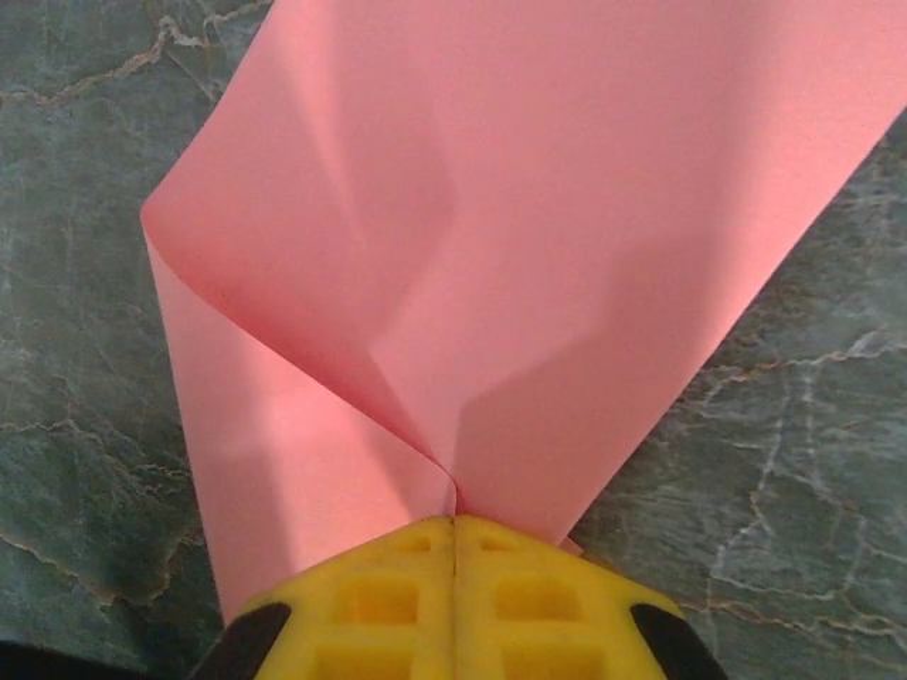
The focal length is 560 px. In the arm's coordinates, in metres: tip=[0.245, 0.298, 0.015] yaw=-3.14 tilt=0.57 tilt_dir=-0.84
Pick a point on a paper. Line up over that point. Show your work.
Paper: pixel (458, 234)
Where the gripper would land: (463, 541)
Offset right in the picture ≈ 0.000 m
Offset up in the picture ≈ 0.052 m
Picture right, in the arm's axes = (cos(yaw), sin(yaw)) = (cos(-3.14), sin(-3.14)) = (-1.000, -0.002)
Picture up, in the arm's axes = (-sin(yaw), cos(yaw)) = (0.002, -1.000)
Move = offset right × picture right + offset up × picture up = 0.000 × (-1.000, -0.002) + 0.052 × (0.002, -1.000) = (0.000, -0.052) m
Goal = tip + move = (0.245, 0.298) + (0.000, -0.052) = (0.245, 0.246) m
Distance to move = √(0.000² + (-0.052)²) = 0.052 m
Lined up before moving (within 0.02 m)? 0.052 ≥ 0.02, so no
